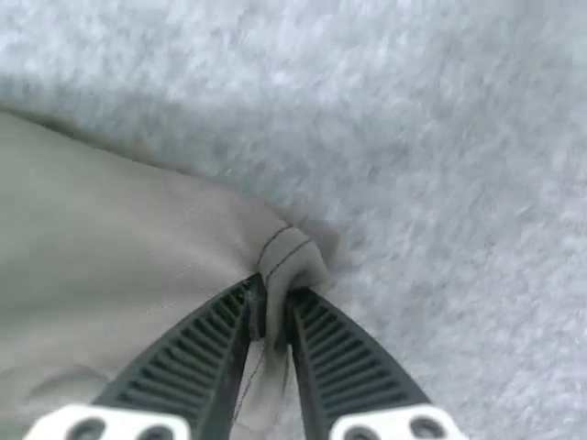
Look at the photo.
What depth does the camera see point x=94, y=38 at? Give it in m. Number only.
0.174
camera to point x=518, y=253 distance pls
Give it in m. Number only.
0.209
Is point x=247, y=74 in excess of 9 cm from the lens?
yes
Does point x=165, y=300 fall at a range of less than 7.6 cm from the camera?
no
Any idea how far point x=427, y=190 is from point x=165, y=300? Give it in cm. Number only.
12.7
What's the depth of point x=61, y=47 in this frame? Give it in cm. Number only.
17.4
